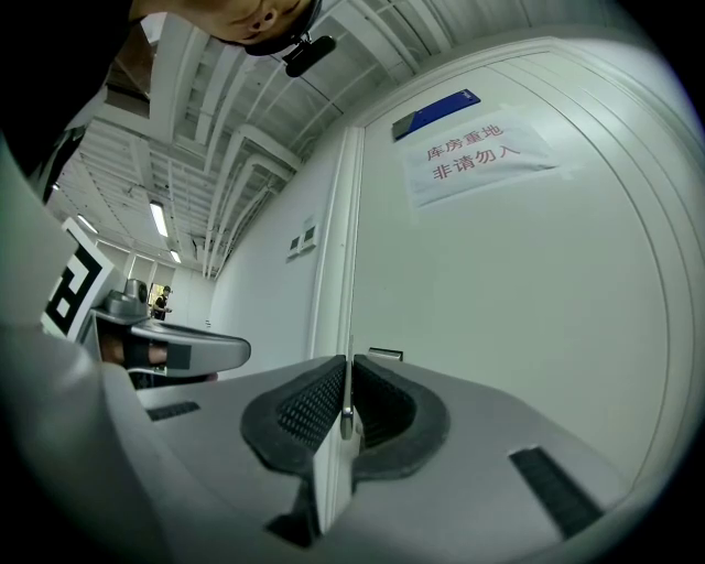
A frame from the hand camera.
The estimated distance from the surface at column 292, row 186 to the surface at column 383, row 339 is 114.2 cm.
The estimated distance from the surface at column 430, row 180 to the surface at column 427, row 212 is 8.4 cm.
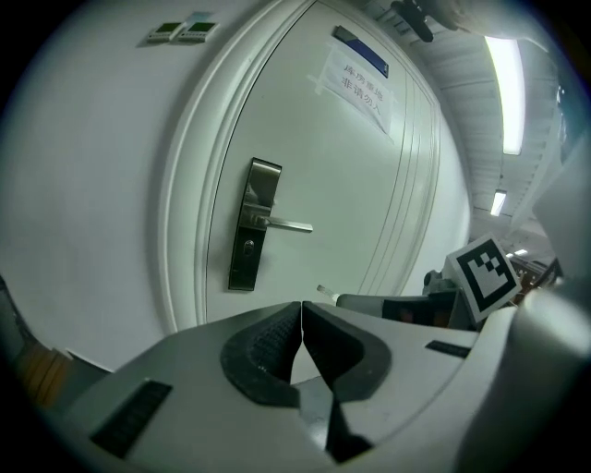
The estimated distance from the surface at column 331, row 196 to the surface at column 369, row 149 is 22.2 cm.
The estimated distance from the surface at column 343, row 260 to the surface at column 387, row 215 is 25.6 cm.
